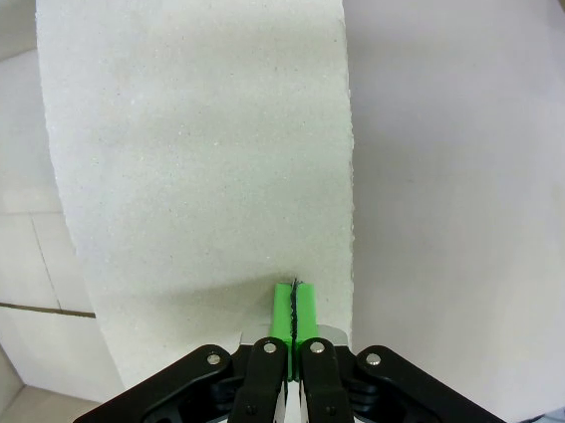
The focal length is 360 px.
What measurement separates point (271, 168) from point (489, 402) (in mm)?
342

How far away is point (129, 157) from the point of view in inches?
4.73

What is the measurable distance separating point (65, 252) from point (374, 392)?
253 mm

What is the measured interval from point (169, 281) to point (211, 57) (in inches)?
3.41

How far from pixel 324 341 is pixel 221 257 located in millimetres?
52

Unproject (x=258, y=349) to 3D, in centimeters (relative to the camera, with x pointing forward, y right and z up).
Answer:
(10.2, -0.7, -4.1)

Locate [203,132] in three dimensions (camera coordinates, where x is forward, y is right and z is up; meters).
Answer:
(0.119, -0.027, 0.027)

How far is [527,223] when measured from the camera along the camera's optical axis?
0.735ft

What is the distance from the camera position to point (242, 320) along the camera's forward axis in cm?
14.7

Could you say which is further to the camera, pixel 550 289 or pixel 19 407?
pixel 19 407

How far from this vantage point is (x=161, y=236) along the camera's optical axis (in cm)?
13.1

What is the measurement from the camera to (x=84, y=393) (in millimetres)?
307

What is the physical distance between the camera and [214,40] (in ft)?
0.356

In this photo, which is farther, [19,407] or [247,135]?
[19,407]

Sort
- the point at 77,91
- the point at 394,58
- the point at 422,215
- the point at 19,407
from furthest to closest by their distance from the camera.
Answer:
the point at 19,407 > the point at 422,215 > the point at 394,58 > the point at 77,91

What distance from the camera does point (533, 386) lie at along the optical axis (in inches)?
11.10

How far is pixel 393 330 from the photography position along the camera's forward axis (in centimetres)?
25.7

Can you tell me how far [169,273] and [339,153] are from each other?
0.261ft

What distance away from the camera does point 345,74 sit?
0.115m

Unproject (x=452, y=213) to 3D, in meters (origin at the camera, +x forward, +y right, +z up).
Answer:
(0.224, 0.114, -0.001)

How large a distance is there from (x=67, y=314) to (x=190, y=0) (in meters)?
0.281

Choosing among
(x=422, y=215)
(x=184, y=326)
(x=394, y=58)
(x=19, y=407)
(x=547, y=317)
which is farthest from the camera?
(x=19, y=407)

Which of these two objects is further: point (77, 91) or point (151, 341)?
point (151, 341)
